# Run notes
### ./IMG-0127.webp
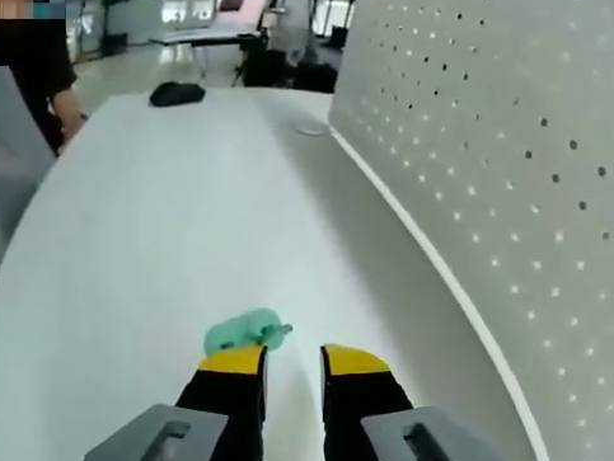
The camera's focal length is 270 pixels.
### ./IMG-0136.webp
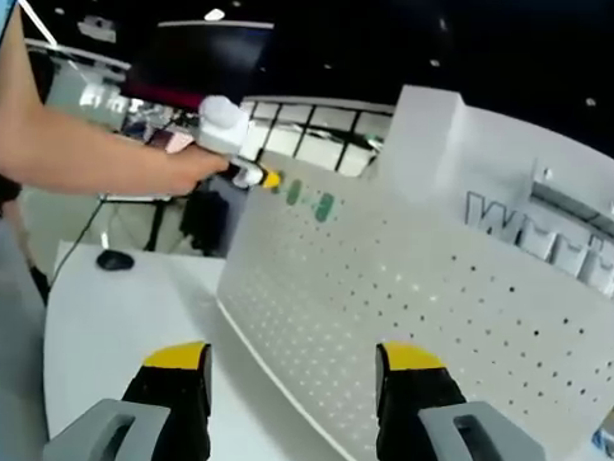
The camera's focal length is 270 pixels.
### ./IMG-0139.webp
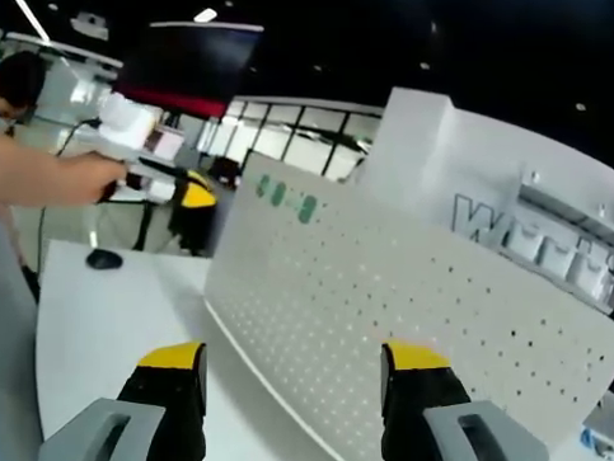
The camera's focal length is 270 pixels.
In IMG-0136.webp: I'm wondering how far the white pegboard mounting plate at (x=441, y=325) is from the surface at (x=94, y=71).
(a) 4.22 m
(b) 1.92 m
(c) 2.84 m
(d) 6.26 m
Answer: d
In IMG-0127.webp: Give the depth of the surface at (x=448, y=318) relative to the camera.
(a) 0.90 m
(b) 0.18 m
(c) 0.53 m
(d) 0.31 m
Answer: b
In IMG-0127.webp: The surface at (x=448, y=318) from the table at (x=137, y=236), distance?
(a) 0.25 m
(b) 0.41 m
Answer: a
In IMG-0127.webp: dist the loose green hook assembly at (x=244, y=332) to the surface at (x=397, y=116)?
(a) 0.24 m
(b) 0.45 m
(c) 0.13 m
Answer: a
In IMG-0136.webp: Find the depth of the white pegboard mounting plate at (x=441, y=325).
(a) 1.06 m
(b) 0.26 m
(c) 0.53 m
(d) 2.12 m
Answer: b
